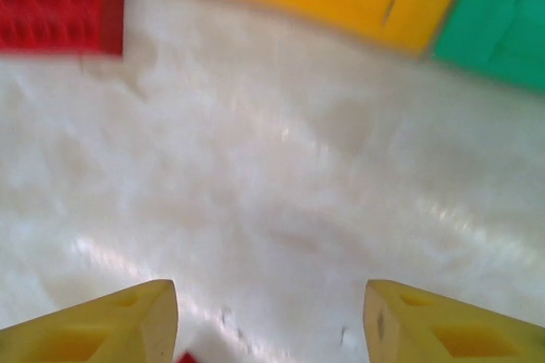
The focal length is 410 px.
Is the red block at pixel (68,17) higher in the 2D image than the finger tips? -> yes
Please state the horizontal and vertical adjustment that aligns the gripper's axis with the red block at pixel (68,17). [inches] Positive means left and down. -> [3.2, -1.8]
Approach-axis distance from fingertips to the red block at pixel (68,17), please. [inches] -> 4.2
